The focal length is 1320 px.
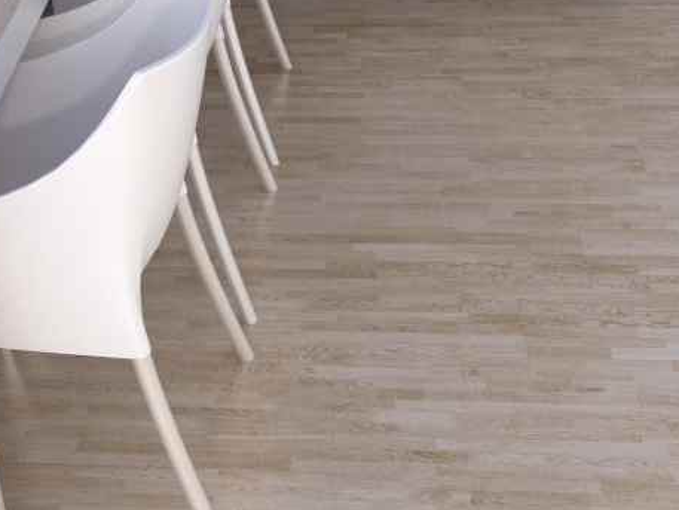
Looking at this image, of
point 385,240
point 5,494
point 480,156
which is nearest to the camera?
point 5,494

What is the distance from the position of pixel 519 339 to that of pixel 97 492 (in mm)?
832

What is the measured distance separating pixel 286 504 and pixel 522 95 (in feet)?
4.87

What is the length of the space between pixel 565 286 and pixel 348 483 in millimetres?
694

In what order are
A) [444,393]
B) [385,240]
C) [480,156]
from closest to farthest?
1. [444,393]
2. [385,240]
3. [480,156]

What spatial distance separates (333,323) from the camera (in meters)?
2.49

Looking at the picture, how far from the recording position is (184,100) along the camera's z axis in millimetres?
1729

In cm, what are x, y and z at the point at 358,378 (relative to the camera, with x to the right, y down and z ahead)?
(3, 22, 235)

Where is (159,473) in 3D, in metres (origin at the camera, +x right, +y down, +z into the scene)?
(-0.30, 0.36, 2.14)

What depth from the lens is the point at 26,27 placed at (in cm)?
198

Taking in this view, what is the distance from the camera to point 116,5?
7.11 ft

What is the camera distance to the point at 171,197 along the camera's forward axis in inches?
71.7

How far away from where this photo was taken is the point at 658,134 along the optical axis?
3079mm

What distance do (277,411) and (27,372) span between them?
47 cm

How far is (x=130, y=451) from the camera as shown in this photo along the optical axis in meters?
2.19

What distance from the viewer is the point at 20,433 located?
87.5 inches

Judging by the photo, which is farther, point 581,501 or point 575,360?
point 575,360

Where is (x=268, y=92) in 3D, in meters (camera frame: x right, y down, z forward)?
(-0.18, -0.40, 3.26)

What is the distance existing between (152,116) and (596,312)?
1156 millimetres

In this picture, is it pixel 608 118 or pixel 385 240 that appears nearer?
pixel 385 240

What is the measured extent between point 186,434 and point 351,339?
1.28ft

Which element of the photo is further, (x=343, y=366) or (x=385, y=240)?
(x=385, y=240)

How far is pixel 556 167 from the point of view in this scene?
117 inches
